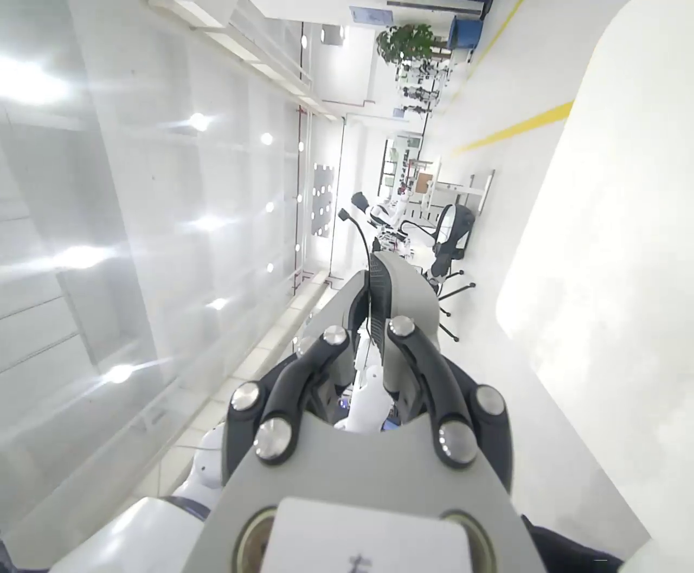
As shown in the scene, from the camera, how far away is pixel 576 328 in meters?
0.349

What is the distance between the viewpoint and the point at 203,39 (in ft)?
12.830

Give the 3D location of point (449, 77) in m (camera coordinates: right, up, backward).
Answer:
(1.733, 4.066, -5.147)

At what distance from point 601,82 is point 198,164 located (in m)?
5.223

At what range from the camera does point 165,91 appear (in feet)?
11.582

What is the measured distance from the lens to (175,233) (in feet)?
12.977

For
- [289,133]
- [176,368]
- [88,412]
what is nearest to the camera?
[88,412]

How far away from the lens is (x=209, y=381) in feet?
16.637

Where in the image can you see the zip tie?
[366, 246]

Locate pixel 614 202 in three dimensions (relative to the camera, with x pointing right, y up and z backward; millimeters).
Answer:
(336, 89, -330)

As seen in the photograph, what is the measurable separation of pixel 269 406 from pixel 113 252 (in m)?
4.641

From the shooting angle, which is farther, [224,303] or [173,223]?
[224,303]

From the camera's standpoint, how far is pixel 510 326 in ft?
1.683

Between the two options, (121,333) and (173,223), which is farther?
(173,223)

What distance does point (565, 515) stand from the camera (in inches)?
39.94

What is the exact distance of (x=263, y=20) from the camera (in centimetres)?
463.9

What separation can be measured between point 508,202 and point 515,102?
1.073m
